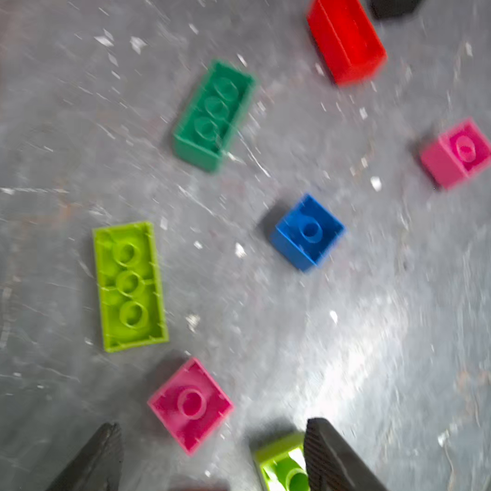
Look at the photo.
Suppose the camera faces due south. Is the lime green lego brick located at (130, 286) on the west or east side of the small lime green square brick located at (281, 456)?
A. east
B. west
A
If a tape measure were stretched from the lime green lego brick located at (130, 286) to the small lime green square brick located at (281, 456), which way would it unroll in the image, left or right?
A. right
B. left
A
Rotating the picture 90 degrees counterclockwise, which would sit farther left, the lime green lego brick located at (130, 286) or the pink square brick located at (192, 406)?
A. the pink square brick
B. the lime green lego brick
B
